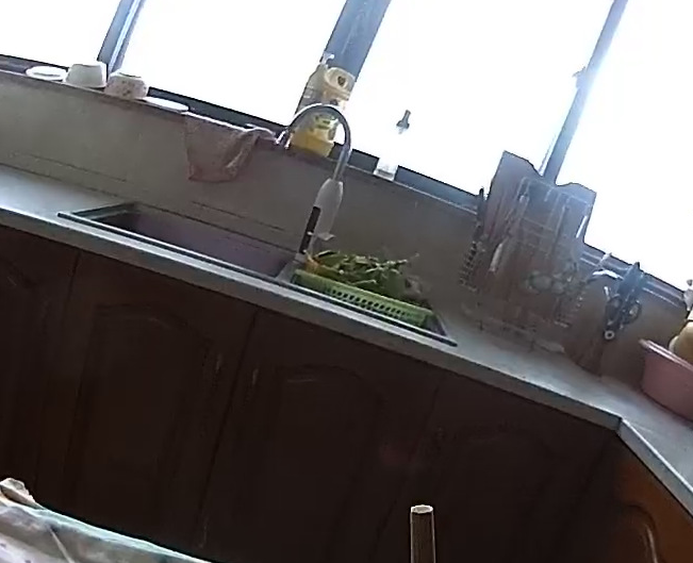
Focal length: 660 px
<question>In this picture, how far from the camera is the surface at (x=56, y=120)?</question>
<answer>From where the picture was taken, the surface at (x=56, y=120) is about 5.3ft away.</answer>
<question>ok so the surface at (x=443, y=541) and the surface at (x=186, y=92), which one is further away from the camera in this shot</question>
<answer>Comparing the surface at (x=186, y=92) and the surface at (x=443, y=541), the more distant object is the surface at (x=186, y=92).</answer>
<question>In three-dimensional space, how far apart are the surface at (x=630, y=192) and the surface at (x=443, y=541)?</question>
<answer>The surface at (x=630, y=192) and the surface at (x=443, y=541) sit about 4.0ft from each other.</answer>
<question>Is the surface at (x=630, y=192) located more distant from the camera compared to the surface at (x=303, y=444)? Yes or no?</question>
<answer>yes</answer>
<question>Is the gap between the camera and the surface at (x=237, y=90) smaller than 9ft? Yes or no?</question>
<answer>yes</answer>
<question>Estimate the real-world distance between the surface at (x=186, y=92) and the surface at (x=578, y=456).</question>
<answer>The real-world distance between the surface at (x=186, y=92) and the surface at (x=578, y=456) is approximately 4.7ft.</answer>
